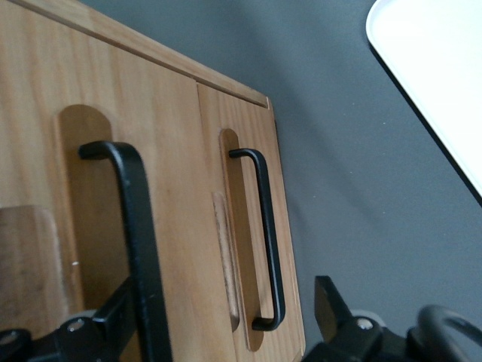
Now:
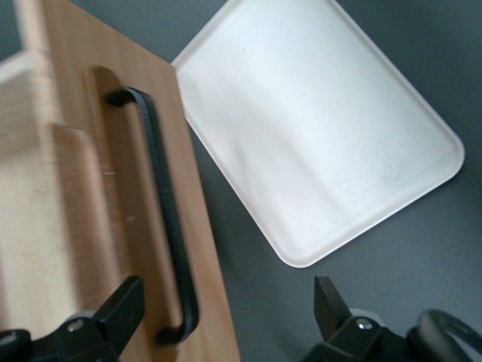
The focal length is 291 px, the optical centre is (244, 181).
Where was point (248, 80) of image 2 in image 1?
out of view
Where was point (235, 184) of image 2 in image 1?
out of view
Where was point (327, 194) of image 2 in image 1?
out of view
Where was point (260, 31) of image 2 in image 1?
out of view
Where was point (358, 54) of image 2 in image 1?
out of view
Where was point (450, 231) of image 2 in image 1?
out of view
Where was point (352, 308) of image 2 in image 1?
on the gripper
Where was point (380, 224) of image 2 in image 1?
out of view
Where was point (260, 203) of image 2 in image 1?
out of view
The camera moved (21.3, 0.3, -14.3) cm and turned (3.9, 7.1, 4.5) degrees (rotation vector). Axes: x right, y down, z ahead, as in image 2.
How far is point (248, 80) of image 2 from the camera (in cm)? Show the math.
Match in image 1: out of view, so can't triangulate
Depth ~ 43.4 cm
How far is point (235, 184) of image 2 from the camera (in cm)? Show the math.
Match in image 1: out of view, so can't triangulate
Depth ~ 45.2 cm
